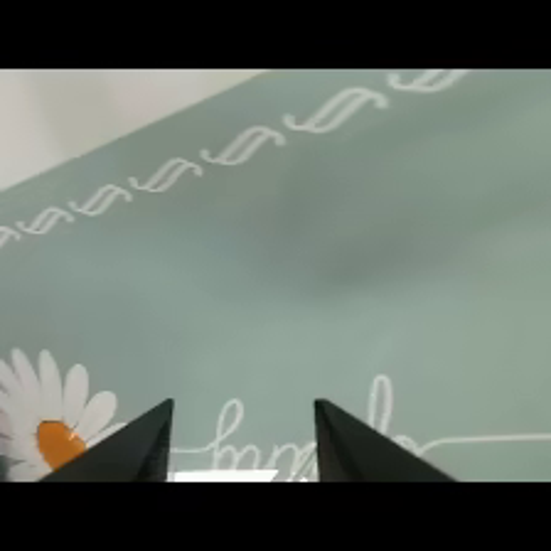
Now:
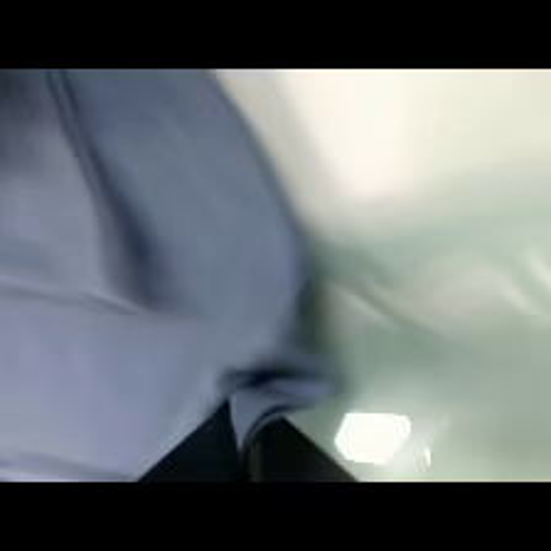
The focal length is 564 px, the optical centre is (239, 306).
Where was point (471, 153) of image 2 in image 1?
out of view
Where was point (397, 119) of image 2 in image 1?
out of view
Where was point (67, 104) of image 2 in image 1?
out of view
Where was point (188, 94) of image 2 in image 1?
out of view
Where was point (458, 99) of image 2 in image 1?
out of view
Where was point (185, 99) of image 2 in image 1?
out of view
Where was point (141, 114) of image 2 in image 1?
out of view
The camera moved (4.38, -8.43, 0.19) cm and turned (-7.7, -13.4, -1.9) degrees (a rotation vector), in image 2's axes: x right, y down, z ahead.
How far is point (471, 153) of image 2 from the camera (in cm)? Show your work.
Same point in image 1: out of view, so can't triangulate
Depth ≈ 11.3 cm
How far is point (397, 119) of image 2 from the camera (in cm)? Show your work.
Same point in image 1: out of view, so can't triangulate
Depth ≈ 12.0 cm
